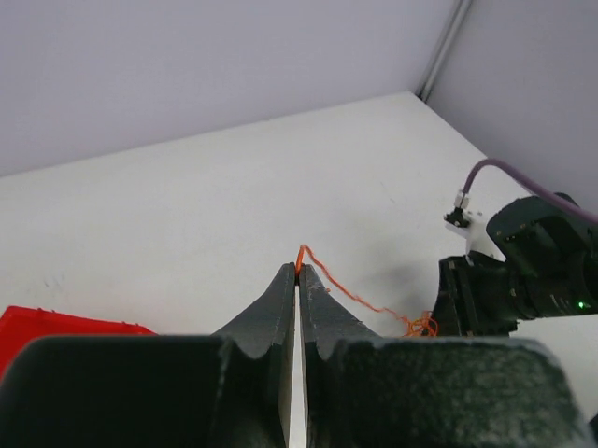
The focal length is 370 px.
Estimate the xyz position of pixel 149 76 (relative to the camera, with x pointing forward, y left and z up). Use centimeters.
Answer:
(56.9, 23.8, 24.1)

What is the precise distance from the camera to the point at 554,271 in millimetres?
316

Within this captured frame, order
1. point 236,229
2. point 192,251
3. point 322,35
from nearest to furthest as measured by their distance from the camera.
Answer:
point 192,251 → point 236,229 → point 322,35

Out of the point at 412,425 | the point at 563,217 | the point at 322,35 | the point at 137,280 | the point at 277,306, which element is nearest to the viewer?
the point at 412,425

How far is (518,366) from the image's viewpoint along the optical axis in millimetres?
32

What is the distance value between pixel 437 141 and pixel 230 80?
0.456 metres

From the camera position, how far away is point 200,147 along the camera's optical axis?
0.672 meters

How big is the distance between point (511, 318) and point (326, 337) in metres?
0.371

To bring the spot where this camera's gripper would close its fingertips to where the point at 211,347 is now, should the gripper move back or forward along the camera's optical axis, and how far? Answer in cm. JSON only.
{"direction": "back", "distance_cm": 11.6}

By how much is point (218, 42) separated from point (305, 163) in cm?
24.9

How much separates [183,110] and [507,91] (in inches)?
25.85

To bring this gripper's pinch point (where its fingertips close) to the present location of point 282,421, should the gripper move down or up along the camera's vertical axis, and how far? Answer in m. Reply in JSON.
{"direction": "down", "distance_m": 0.017}

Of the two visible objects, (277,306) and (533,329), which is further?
(533,329)

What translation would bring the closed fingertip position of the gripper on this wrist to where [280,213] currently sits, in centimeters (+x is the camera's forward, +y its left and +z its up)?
(45.4, 3.2, 4.4)

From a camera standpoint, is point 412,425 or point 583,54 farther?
point 583,54

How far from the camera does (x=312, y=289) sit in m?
0.112

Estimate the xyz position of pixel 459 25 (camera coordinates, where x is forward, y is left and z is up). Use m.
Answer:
(0.806, -0.350, 0.454)

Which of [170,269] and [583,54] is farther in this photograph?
[583,54]

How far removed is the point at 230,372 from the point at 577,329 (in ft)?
2.220

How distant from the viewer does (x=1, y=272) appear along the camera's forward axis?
1.540 ft

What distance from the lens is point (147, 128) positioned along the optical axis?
2.082 ft

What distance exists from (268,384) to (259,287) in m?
0.470

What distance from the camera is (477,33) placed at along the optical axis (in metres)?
0.776

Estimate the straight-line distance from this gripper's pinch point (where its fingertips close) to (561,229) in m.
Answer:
0.263

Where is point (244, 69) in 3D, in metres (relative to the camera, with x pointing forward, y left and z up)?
(0.644, 0.101, 0.283)

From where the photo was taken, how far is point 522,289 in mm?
344

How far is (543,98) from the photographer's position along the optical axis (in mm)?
707
